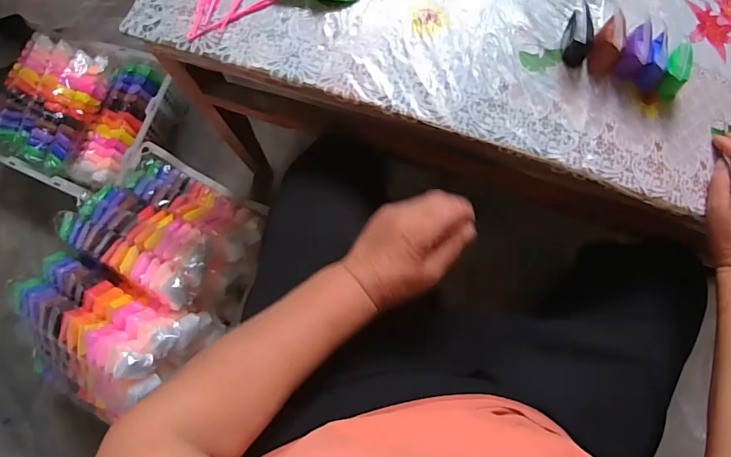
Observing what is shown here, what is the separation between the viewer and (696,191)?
44.4 cm

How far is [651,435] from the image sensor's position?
0.463 m

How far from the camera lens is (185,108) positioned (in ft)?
3.678

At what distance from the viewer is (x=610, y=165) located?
0.451 meters

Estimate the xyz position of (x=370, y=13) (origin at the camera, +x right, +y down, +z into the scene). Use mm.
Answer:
(5, -222, 492)

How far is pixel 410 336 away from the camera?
0.514 meters

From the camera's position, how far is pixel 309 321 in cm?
40.1

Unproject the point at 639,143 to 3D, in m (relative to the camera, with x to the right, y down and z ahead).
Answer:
(0.278, -0.078, 0.455)

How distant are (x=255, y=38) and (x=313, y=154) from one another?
0.191m

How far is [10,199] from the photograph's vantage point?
1.114 metres

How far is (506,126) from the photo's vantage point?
0.463 metres

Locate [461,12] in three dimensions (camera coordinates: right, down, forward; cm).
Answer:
(10.2, -22.4, 48.9)

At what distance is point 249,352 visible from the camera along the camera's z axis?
0.370 metres

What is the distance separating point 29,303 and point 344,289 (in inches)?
22.03
